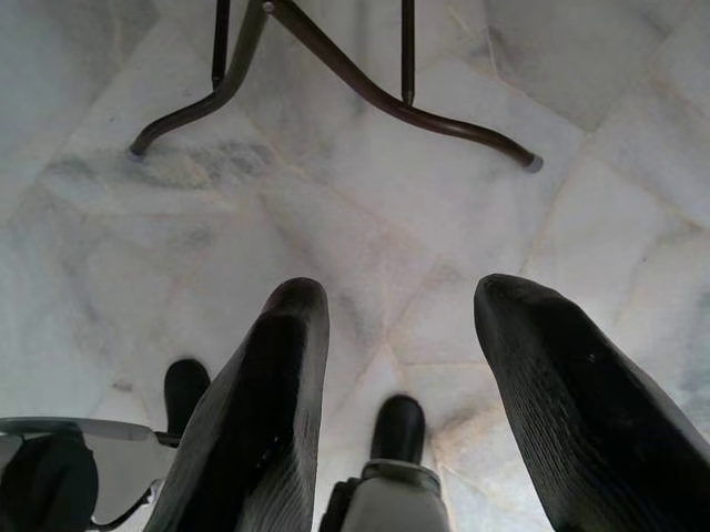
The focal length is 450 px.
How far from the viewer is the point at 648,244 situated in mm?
666

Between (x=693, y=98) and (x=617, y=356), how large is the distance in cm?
84.1

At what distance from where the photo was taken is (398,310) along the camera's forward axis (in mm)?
673

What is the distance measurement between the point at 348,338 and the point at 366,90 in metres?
0.35

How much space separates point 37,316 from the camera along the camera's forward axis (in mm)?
723

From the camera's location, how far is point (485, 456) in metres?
0.63

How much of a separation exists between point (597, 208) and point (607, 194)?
2.8 cm

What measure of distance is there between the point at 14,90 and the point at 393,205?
731 mm

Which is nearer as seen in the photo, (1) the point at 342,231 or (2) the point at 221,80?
(2) the point at 221,80

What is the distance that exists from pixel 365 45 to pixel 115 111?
0.45m

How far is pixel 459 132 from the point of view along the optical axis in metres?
0.59

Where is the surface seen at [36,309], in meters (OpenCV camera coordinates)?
(-0.517, 0.075, 0.724)

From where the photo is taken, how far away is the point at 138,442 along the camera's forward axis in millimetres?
426

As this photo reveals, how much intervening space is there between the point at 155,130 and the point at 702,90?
83.7cm

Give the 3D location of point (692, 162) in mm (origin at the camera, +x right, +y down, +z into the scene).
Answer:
(515, -155, 680)

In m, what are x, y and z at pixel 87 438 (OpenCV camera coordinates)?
(-0.219, 0.143, 0.366)

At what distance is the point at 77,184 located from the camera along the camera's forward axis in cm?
75.4

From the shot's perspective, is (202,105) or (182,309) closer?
(202,105)

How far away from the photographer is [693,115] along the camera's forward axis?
69.1 centimetres

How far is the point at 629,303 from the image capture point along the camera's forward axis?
65.4cm
